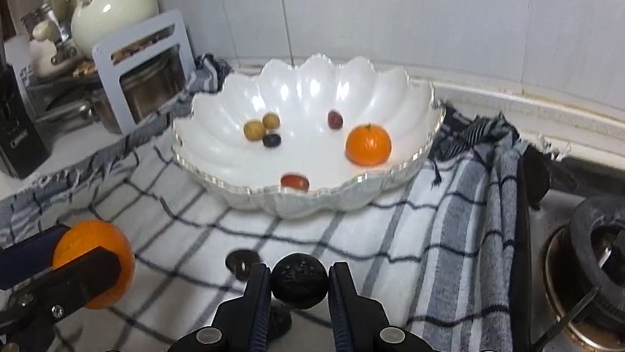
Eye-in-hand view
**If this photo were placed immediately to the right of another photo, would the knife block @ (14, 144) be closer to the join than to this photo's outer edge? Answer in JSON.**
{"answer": "yes"}

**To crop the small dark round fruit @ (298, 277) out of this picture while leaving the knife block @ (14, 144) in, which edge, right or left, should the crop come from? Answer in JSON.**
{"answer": "right"}

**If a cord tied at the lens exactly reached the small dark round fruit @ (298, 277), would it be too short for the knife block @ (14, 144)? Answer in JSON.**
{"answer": "yes"}

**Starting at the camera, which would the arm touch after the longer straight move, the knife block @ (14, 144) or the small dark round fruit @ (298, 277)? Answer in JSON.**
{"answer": "the knife block"}

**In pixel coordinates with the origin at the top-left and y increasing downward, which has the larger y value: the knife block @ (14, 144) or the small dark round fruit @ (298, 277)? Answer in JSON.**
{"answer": "the small dark round fruit"}

